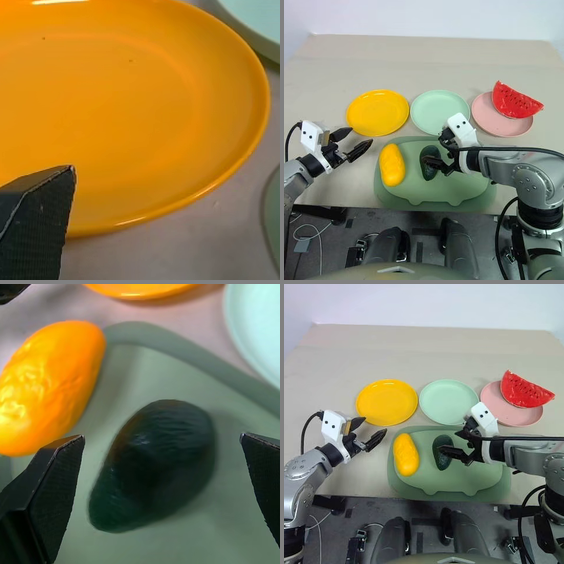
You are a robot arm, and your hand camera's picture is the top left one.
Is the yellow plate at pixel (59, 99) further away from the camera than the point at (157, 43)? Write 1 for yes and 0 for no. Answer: 0
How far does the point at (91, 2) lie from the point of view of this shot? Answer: Somewhere near 28 cm.
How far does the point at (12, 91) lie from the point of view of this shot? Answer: Roughly 22 cm from the viewpoint.
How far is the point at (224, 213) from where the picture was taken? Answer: It's about 17 cm away.
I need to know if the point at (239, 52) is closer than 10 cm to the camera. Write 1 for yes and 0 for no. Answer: 0
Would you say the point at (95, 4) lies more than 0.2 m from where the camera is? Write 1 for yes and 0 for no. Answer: 1
